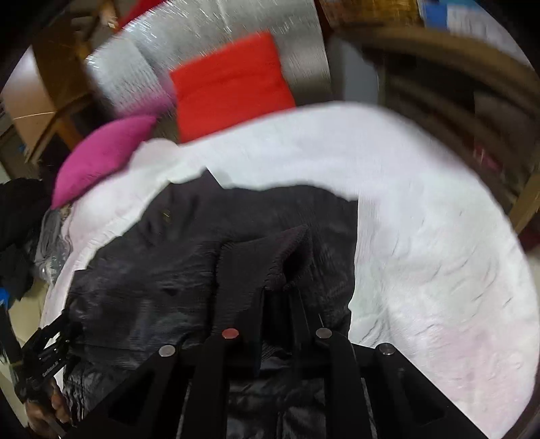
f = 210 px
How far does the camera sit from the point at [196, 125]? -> Approximately 22.1in.
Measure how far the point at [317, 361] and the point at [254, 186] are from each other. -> Estimated: 11.8in.
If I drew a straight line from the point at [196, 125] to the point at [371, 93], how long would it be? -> 29.7in or so.
